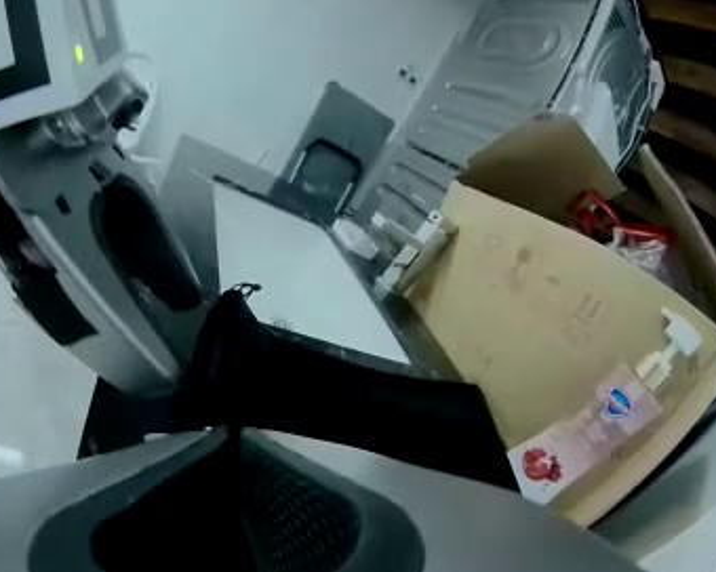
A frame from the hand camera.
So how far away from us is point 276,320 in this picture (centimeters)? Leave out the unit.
33.3
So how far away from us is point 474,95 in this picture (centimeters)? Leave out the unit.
95.6
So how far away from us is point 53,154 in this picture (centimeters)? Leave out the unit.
7.0
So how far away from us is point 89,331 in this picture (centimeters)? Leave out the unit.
8.5
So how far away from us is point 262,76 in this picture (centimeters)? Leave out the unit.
190.4
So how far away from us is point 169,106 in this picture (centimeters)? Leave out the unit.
171.8
